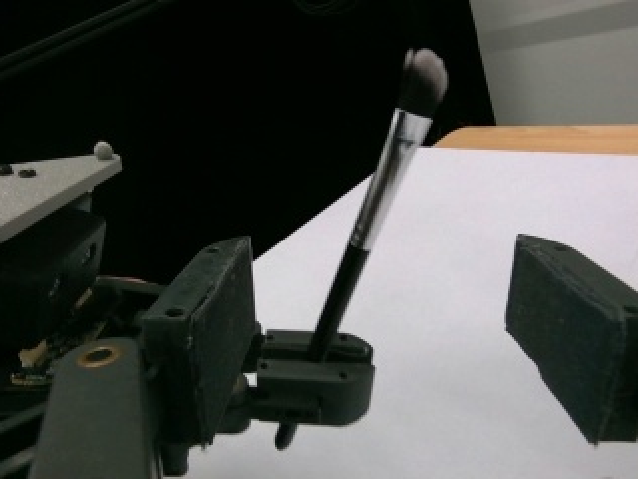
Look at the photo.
Input: Taking depth into account, what's the distance between pixel (290, 214) and pixel (84, 44) (inches)?
Output: My estimate is 28.4 inches.
Input: Okay, pixel (290, 214) versus pixel (469, 138): which one's closer to the camera?
Output: Pixel (469, 138) is the nearer one.
Input: Is the separation between pixel (501, 54) and the camera under 40 inches?
Output: Nope.
Input: What depth does the camera see pixel (70, 186) at (inches)?
Output: About 5.1 inches from the camera.
